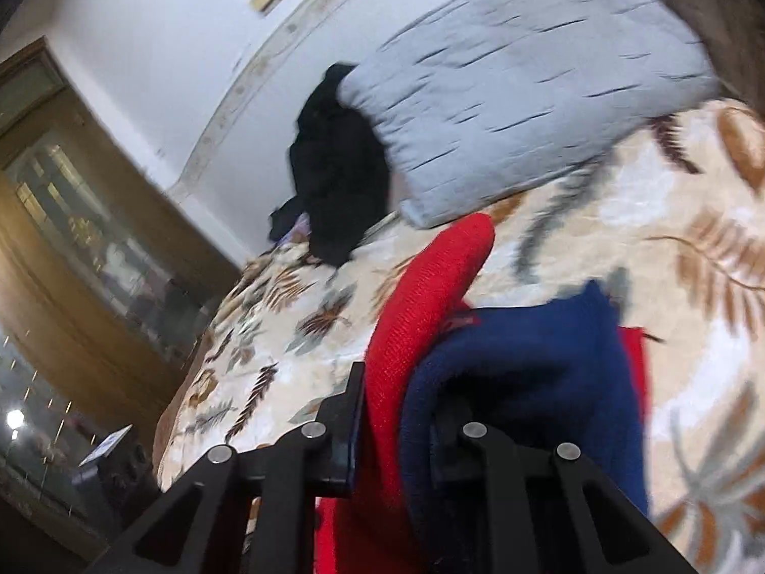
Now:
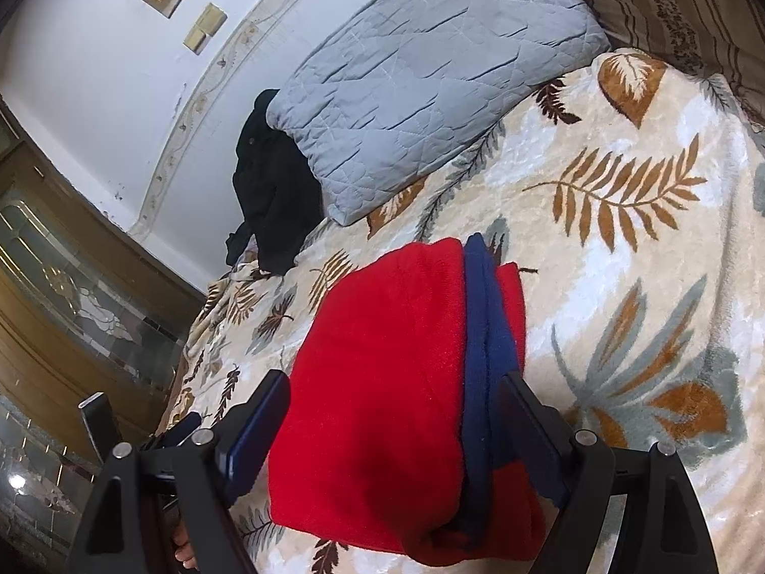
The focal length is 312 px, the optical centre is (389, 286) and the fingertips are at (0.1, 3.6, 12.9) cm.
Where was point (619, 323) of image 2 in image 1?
[732, 418]
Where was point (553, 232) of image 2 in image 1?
[680, 300]
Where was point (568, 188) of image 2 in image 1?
[693, 250]
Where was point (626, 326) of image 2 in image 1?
[738, 422]
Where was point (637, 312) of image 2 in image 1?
[749, 409]
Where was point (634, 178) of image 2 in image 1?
[756, 258]
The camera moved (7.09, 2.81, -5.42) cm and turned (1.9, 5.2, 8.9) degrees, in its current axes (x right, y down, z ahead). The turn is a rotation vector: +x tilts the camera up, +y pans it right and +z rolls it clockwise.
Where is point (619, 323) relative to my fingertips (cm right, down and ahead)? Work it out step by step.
Same point in image 1: (732, 418)
Lens distortion: too large to triangulate
Estimated depth ≈ 15.4 cm
Right of the camera ≈ 14.3 cm
Down from the camera ≈ 2.3 cm
Offset = (right, down, depth) - fingertips = (14.3, 2.3, 15.4) - (0.1, 3.6, 12.9) = (14.2, -1.3, 2.5) cm
If I closed now, would that point be between the fingertips? no
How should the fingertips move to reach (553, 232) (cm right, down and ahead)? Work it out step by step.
Same point in image 1: (680, 300)
Lens distortion: too large to triangulate
Estimated depth ≈ 23.7 cm
Right of the camera ≈ 14.1 cm
Down from the camera ≈ -4.6 cm
Offset = (right, down, depth) - fingertips = (14.1, -4.6, 23.7) - (0.1, 3.6, 12.9) = (14.0, -8.2, 10.8) cm
If I closed now, would that point be between the fingertips? no
